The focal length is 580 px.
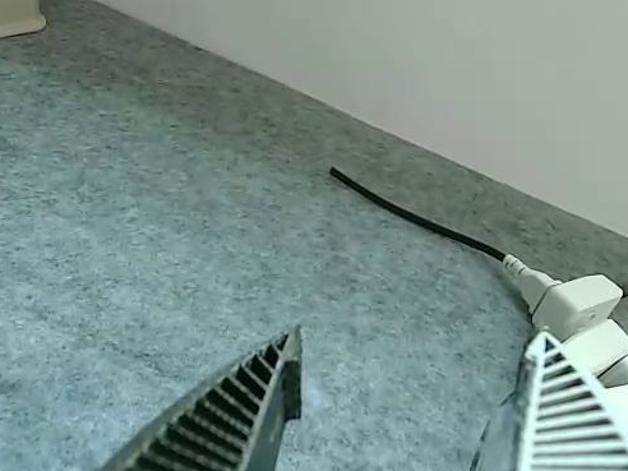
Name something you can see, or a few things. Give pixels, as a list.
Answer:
- black cord (420, 220)

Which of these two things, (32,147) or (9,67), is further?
(9,67)

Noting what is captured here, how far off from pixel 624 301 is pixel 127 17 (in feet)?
1.430

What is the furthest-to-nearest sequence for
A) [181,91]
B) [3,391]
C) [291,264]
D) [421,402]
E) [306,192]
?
[181,91] > [306,192] > [291,264] > [421,402] > [3,391]

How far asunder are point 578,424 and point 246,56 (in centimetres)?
43.5

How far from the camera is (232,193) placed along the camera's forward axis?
1.127 ft

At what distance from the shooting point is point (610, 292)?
1.054 ft

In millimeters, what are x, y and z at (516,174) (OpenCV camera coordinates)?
(156, -47, 444)

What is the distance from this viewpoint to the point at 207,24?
47.6 centimetres

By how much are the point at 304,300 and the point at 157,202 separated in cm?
10.0

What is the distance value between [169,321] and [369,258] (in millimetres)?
124

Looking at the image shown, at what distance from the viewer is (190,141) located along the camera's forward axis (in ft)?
1.228

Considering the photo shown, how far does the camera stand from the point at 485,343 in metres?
0.301

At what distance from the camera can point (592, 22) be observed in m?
0.379

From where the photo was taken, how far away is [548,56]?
399 mm

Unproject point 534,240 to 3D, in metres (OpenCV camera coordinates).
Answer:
(0.152, 0.004, 0.394)

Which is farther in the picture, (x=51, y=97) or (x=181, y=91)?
(x=181, y=91)

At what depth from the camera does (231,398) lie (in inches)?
4.01
